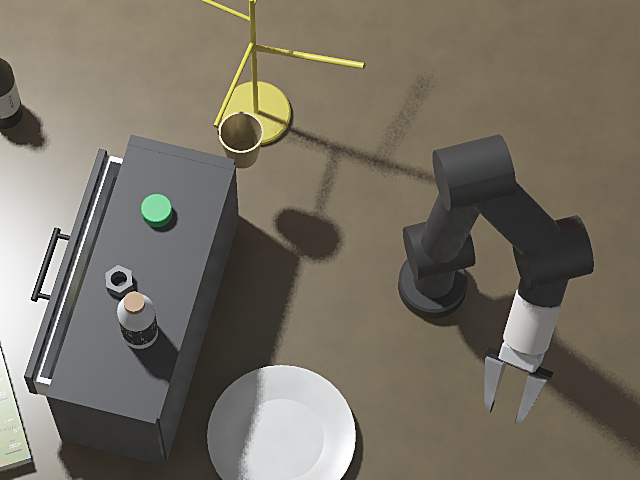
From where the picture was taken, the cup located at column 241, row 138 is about 3.26 metres away.
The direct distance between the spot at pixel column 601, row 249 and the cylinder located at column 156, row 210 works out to 0.74 metres.
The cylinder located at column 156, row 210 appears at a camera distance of 3.14 metres.
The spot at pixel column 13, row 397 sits 3.25 metres from the camera.
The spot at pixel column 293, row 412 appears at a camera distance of 3.27 metres.
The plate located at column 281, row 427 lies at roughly 3.26 metres from the camera.
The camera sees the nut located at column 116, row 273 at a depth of 3.11 metres.
